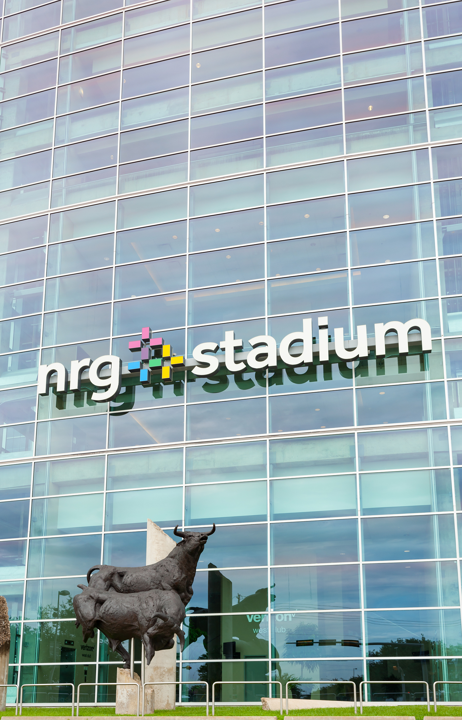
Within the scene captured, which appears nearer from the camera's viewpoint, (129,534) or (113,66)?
(129,534)

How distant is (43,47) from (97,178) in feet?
25.4

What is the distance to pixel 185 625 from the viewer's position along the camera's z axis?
2356 cm

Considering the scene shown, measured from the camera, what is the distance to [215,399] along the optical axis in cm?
2558

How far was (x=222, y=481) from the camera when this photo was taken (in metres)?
24.6

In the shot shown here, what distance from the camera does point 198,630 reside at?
23.2 m

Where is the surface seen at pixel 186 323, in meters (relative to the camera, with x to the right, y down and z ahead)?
(-1.54, -1.28, 26.69)

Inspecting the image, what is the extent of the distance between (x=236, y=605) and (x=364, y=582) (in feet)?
12.9

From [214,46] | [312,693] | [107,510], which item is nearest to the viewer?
[312,693]

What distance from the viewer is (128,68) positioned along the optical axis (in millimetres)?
31141

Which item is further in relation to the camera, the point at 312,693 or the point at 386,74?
the point at 386,74

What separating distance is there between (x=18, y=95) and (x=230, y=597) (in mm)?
22686

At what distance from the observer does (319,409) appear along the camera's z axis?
24375 millimetres

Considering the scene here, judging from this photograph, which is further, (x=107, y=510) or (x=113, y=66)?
(x=113, y=66)

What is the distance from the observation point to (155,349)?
86.7 ft

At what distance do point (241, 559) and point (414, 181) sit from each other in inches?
539

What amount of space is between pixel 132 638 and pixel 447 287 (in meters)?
14.4

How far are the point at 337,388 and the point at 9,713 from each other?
13063mm

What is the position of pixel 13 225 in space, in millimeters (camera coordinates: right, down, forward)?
(-8766, -5432, 30812)

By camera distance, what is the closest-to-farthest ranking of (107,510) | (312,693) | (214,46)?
1. (312,693)
2. (107,510)
3. (214,46)

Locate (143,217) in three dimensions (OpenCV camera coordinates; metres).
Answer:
(-3.27, -5.32, 28.66)

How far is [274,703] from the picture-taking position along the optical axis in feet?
62.0

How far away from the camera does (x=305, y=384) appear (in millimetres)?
24844
